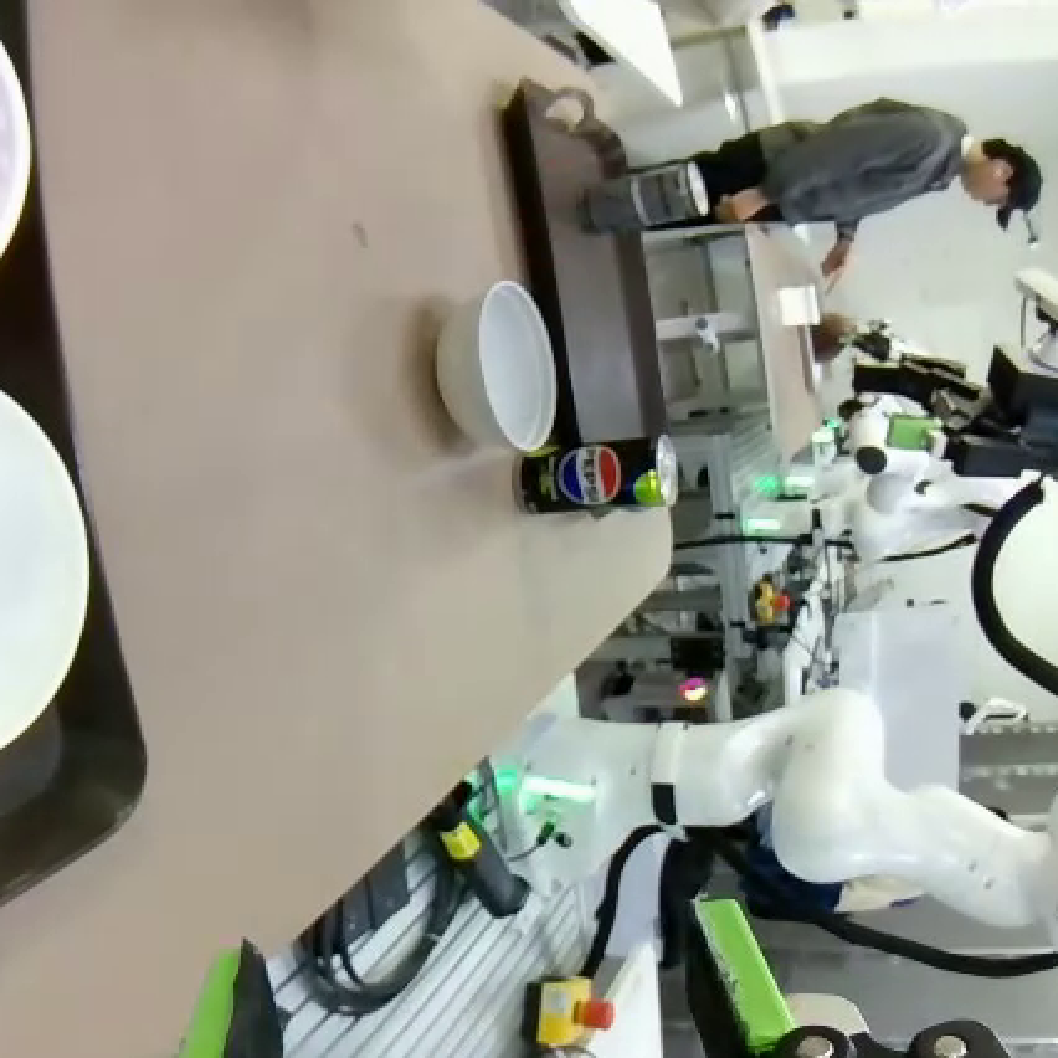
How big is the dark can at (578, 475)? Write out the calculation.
True size ≈ 12.3 cm
Endpoints: (516, 480), (677, 469)
Size in the image = √((677 − 516)² + (480 − 469)²) = 161 px
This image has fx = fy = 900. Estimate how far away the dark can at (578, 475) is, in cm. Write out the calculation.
Depth = focal length × true size ÷ size in the image = 900 × 12.3 ÷ 161 = 68.8 cm
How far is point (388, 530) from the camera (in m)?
0.526
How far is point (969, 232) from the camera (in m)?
3.871
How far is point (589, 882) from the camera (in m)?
1.074
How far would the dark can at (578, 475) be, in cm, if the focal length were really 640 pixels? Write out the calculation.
Depth = focal length × true size ÷ size in the image = 640 × 12.3 ÷ 161 = 48.9 cm
